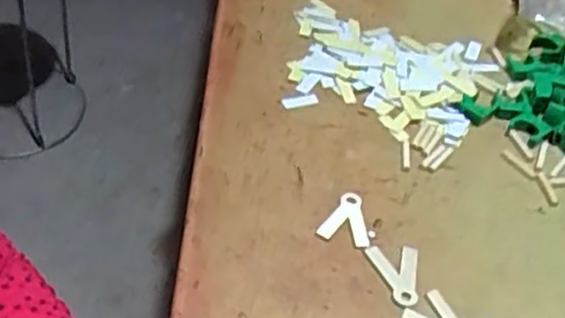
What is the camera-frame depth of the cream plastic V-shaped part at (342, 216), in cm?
44.7
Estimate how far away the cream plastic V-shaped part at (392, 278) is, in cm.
41.9
